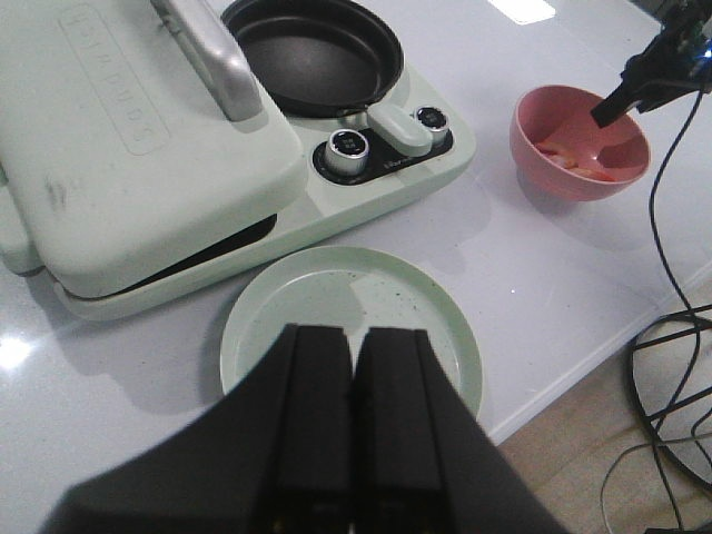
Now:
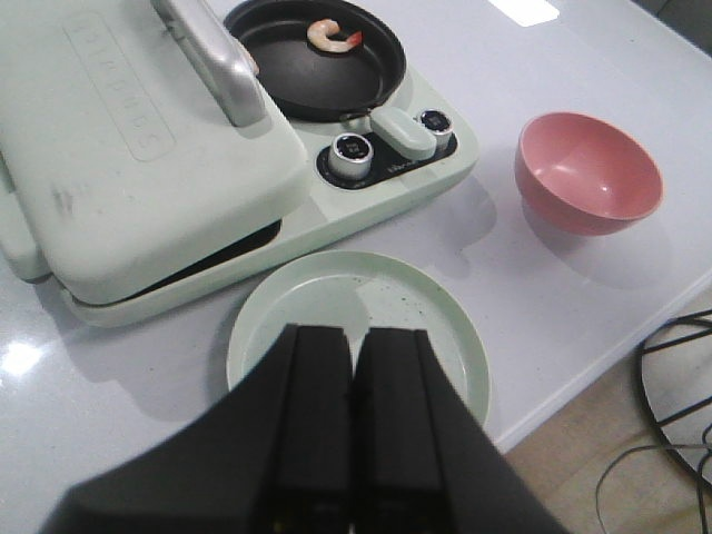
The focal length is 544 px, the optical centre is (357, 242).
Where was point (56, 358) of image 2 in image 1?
[47, 352]
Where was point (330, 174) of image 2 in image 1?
[326, 169]
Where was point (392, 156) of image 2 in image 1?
[388, 152]
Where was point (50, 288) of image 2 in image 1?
[42, 281]
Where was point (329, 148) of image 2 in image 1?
[325, 144]
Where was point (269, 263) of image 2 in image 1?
[264, 257]
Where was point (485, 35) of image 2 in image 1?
[482, 30]
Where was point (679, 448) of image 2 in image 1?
[669, 444]
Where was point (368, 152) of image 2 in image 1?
[364, 148]
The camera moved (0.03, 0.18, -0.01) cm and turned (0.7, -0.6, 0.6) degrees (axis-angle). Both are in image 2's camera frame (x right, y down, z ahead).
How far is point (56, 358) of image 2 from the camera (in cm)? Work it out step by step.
Same point in image 1: (47, 352)
Lens distortion: small
With the camera's turn undone = (47, 352) rotated by (-0.7, 0.6, -0.6) degrees = (55, 361)
Disparity in y = 361 - 358 = 3 px, too small to triangulate
Depth ~ 36.8 cm
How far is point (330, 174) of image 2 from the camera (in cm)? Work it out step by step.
Same point in image 1: (326, 169)
Lens distortion: small
With the camera's turn undone = (326, 169) rotated by (-0.7, 0.6, -0.6) degrees = (331, 176)
Disparity in y = 176 - 174 = 2 px, too small to triangulate
Depth ~ 42.5 cm
